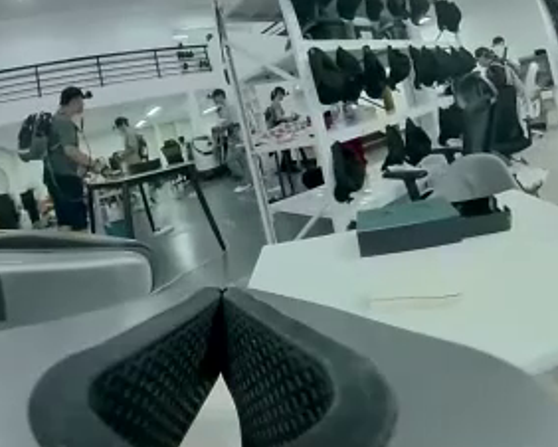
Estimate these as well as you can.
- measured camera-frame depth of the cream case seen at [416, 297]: 55.6 centimetres
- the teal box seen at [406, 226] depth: 71.4 centimetres
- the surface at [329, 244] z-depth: 89.3 centimetres
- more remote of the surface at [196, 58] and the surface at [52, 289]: The surface at [196, 58]
